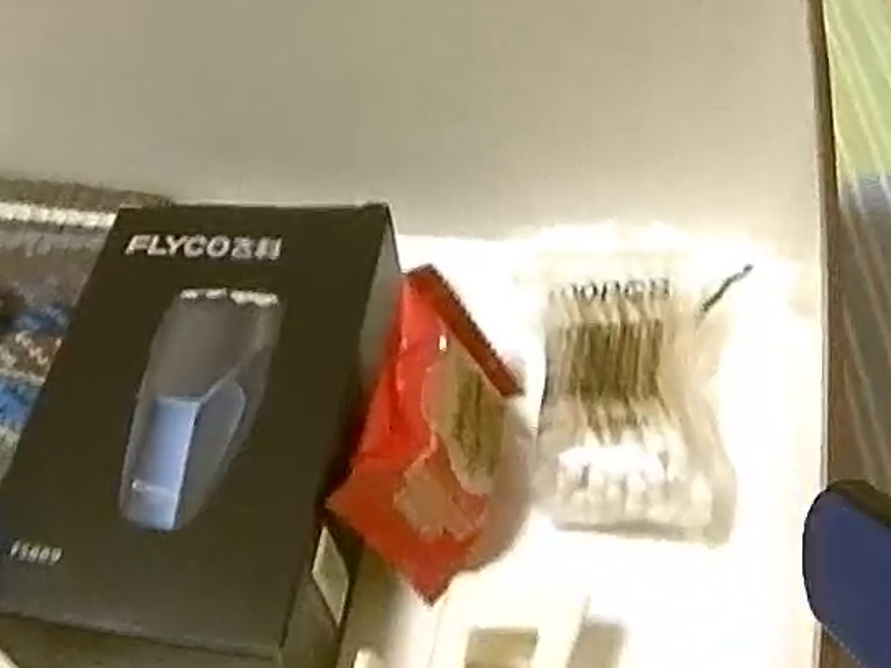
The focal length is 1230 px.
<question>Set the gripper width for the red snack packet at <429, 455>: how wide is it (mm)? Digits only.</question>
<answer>34</answer>
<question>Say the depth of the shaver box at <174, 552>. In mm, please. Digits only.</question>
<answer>256</answer>
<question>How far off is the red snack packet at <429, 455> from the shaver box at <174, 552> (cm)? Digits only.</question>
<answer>6.0</answer>
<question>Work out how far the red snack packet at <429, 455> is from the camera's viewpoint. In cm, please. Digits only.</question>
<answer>26.6</answer>
